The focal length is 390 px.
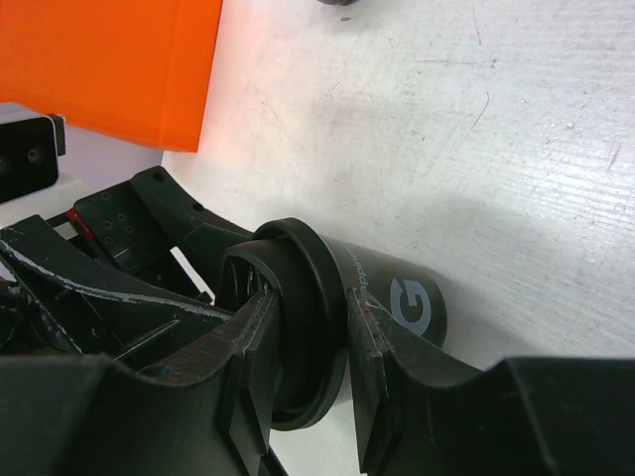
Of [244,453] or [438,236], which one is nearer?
[244,453]

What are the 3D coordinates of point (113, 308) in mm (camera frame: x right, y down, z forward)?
(-95, 34, 183)

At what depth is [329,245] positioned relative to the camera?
161 millimetres

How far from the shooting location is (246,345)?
9.1 cm

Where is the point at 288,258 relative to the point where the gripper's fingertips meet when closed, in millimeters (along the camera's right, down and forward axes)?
(-8, -10, 1)

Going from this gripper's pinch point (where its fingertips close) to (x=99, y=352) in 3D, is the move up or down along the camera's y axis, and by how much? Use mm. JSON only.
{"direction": "down", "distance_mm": 36}

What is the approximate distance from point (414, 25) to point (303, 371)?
8.88 inches

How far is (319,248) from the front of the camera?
153 mm

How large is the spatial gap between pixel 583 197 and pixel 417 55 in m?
0.137

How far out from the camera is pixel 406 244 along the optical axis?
0.237 m

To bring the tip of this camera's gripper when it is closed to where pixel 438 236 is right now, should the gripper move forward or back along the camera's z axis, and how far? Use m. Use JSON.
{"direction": "forward", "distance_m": 0.071}

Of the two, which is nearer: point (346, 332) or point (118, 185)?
point (346, 332)

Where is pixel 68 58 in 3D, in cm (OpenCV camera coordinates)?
(-26.7, -19.4, 41.8)

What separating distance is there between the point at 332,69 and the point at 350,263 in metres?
0.208

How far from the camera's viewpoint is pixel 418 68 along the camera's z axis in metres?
0.244

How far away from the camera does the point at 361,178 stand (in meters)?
0.273

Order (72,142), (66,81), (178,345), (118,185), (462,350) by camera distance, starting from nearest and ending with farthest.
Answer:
(178,345) < (462,350) < (118,185) < (66,81) < (72,142)

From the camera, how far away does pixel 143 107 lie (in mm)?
473

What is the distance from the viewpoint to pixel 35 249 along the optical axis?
0.562 ft

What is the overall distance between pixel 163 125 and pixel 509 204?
435 millimetres

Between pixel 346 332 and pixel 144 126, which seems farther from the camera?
pixel 144 126

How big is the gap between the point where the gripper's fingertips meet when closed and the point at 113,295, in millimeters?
89

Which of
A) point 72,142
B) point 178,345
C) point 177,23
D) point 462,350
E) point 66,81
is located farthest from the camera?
point 72,142

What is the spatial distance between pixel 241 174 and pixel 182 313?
0.266 meters

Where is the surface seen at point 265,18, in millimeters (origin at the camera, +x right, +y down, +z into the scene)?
(-53, -232, 412)

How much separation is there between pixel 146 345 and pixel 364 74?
0.227 meters

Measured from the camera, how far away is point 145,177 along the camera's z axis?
0.758 ft
